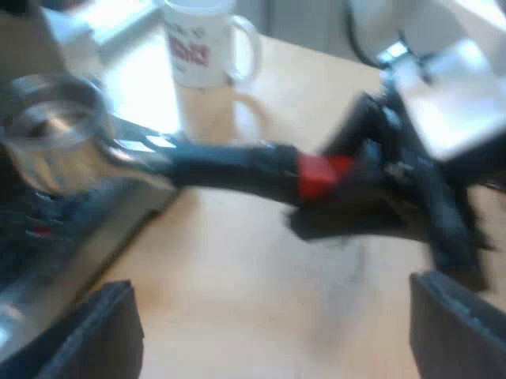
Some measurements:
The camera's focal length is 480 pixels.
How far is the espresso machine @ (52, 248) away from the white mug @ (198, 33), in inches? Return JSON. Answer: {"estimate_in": 12.0}
